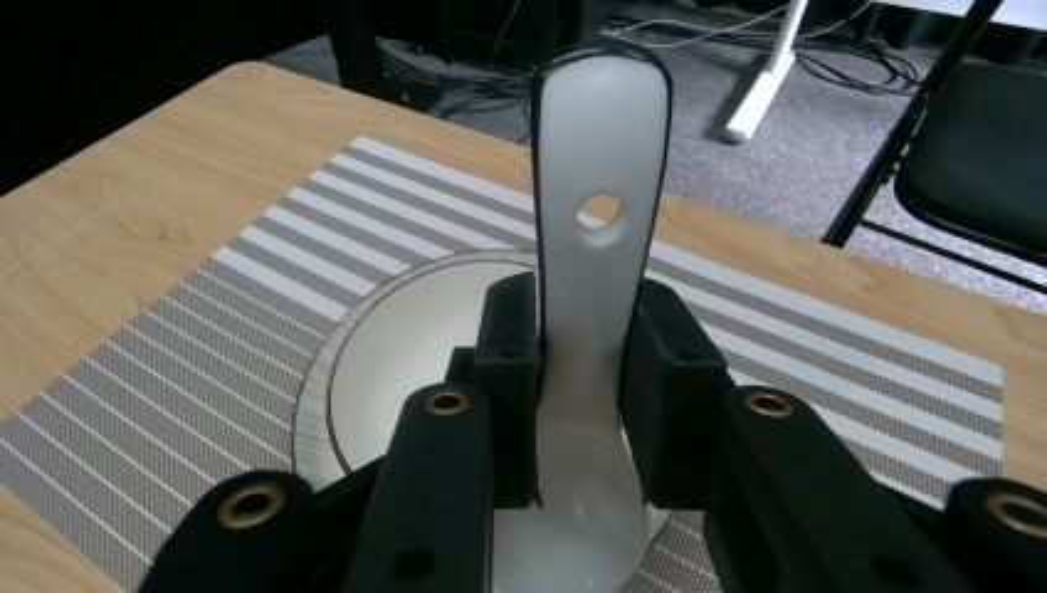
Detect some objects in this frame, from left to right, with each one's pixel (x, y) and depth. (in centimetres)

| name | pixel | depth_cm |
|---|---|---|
| striped placemat | [198, 389] | 28.9 |
| white bowl | [401, 339] | 23.6 |
| black chair | [966, 156] | 64.7 |

